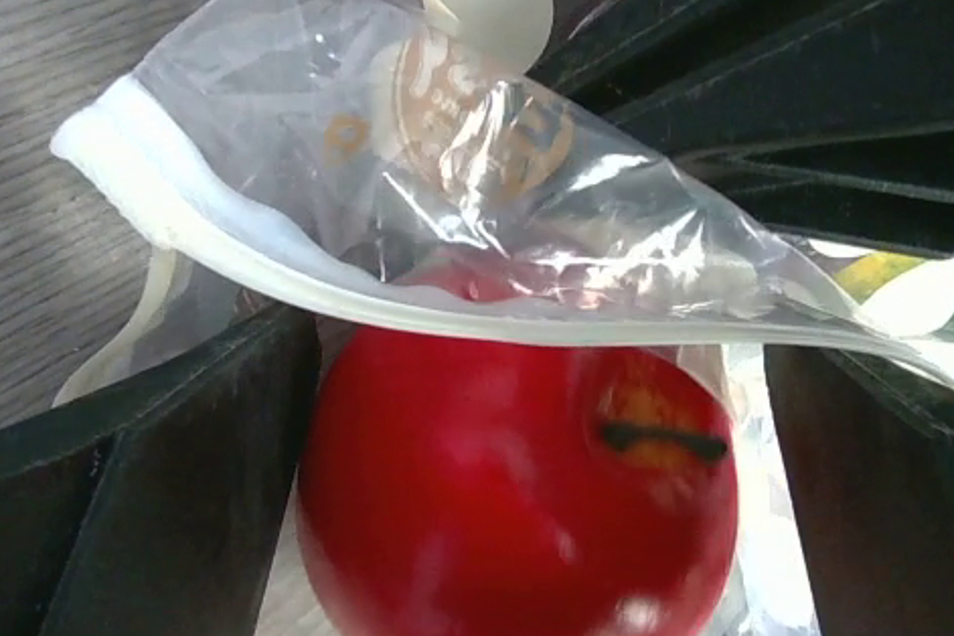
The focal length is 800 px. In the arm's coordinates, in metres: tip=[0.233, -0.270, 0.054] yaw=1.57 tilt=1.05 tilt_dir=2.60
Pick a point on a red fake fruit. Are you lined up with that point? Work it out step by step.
Red fake fruit: pixel (517, 509)
Where the gripper would land, going straight down: (539, 318)
Offset right in the picture ~ -0.028 m
Offset up in the picture ~ -0.022 m
Picture right, in the arm's axes = (cos(yaw), sin(yaw)) = (cos(1.57), sin(1.57)) = (0.001, 1.000)
Picture up, in the arm's axes = (-sin(yaw), cos(yaw)) = (-1.000, 0.001)
Move = offset right * picture right + offset up * picture up = -0.028 * (0.001, 1.000) + (-0.022) * (-1.000, 0.001) = (0.022, -0.028) m
New position = tip + move = (0.233, -0.270) + (0.022, -0.028) = (0.255, -0.298) m
Length of the move = sqrt(0.022**2 + (-0.028)**2) = 0.036 m
Lined up (within 0.02 m)? 0.036 >= 0.02, so no
